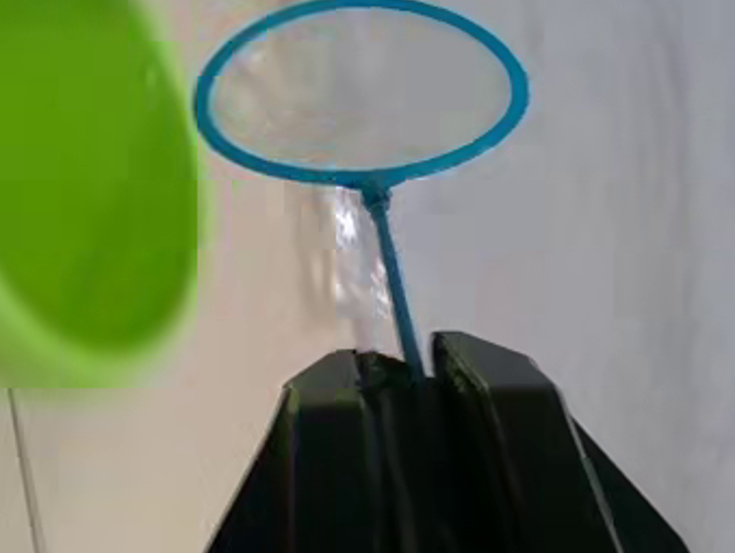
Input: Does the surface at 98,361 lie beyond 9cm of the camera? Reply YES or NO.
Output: YES
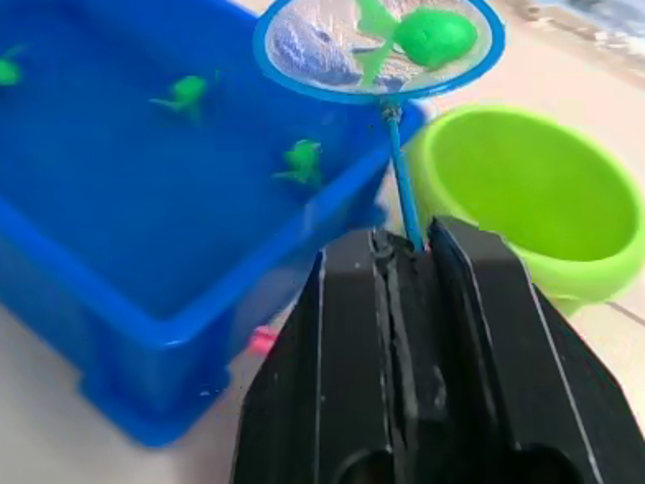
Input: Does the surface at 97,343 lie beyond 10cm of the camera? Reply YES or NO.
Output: YES
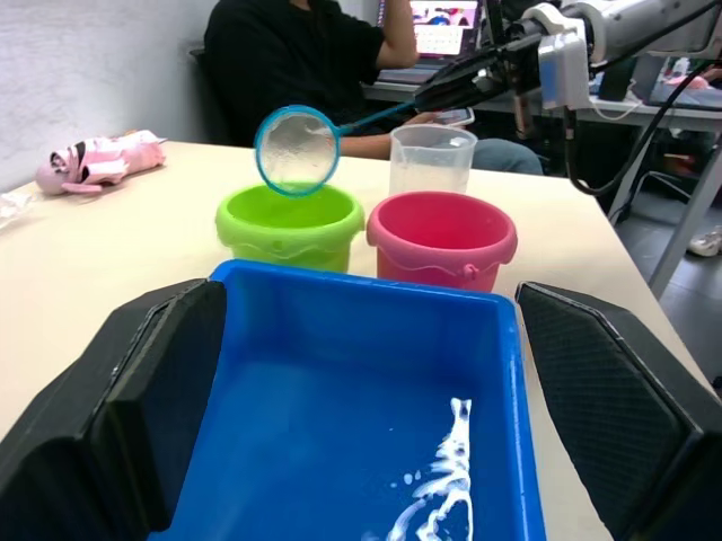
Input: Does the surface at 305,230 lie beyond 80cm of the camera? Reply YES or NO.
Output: NO
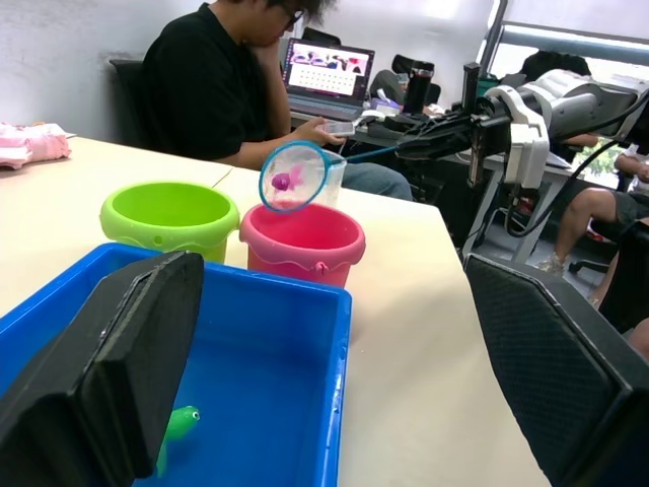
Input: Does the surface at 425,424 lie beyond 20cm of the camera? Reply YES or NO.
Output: YES
